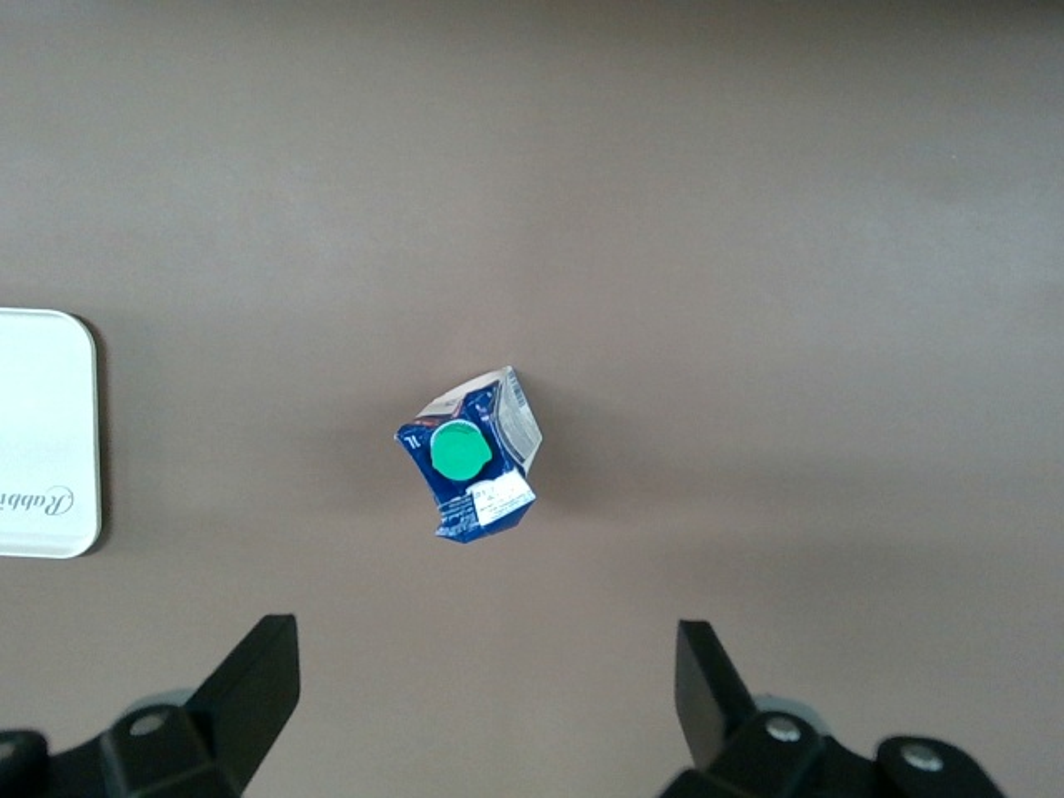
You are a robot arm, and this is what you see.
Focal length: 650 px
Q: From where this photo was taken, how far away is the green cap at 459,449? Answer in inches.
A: approximately 15.3 inches
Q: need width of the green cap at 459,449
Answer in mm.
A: approximately 35 millimetres
